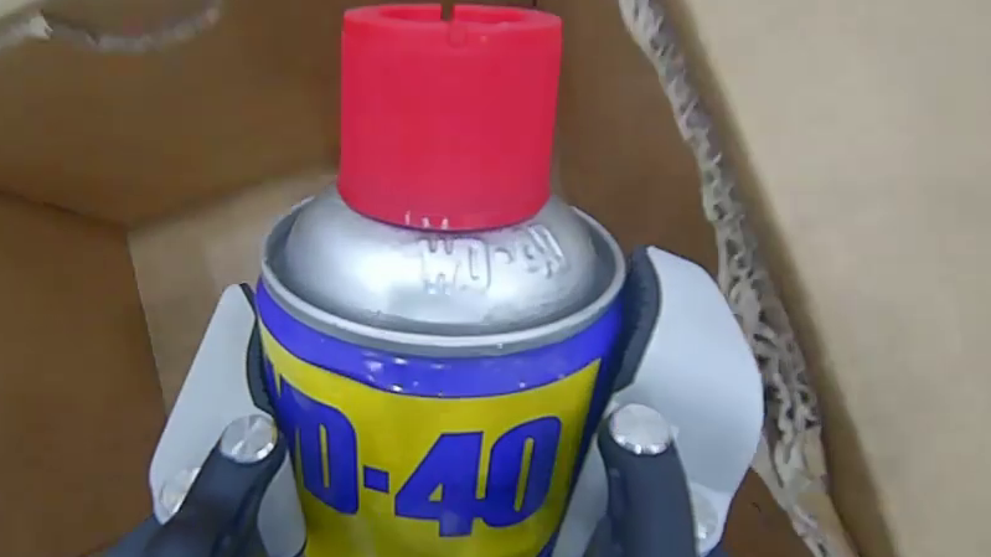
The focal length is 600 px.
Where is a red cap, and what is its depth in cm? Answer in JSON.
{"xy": [445, 112], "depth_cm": 7.8}
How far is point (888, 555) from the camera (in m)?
0.103
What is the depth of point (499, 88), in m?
0.078
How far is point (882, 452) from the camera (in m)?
0.103
